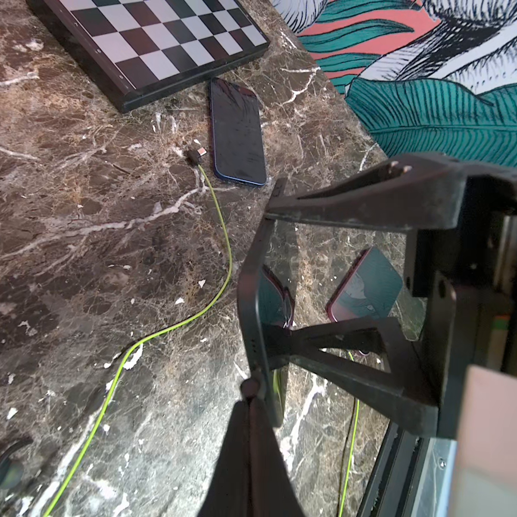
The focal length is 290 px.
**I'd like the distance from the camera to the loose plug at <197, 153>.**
The loose plug at <197, 153> sits about 0.331 meters away.

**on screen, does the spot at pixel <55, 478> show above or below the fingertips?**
The spot at pixel <55, 478> appears below the fingertips in the camera image.

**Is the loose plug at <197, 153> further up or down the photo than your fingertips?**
In the photo, the loose plug at <197, 153> appears further up.

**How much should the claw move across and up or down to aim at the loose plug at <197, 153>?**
It needs 0.059 meters left and 0.031 meters up.

